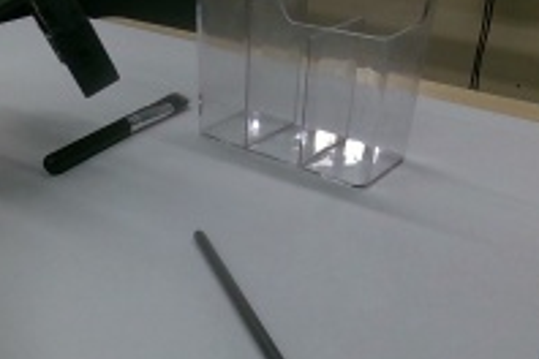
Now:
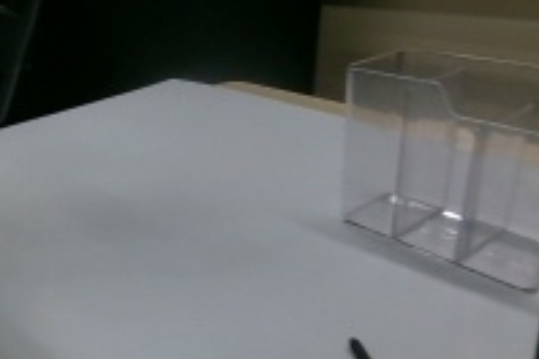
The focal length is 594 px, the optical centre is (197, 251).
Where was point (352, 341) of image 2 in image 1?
[197, 233]
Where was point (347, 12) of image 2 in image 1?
out of view
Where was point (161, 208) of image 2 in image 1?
[23, 129]
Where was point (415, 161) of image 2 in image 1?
[260, 71]
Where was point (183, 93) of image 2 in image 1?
hidden
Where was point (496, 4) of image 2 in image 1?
out of view
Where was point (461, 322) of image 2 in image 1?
[300, 216]
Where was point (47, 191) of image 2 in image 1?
out of view
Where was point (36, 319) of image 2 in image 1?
out of view
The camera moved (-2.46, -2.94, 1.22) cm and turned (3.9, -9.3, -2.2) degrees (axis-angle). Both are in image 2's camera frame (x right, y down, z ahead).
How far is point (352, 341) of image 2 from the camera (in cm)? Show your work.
In image 1: (197, 233)
Lens distortion: small
With the camera's turn undone = (197, 233) rotated by (-3.9, 9.3, 2.2) degrees = (294, 275)
Shift in y = 275 - 341 = -66 px
Pixels from centre = 275 - 251 = 24 px
Depth = (focal length * move down - pixels from centre * move ahead) / shift = (594 * (-2.94) - 24 * 1.22) / (-66) = (-1746.36 - 29.28) / (-66) = -1775.64 / (-66) = 26.9 cm
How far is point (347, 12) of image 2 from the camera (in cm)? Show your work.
In image 1: out of view, so can't triangulate
Estimated depth ≈ 166.7 cm
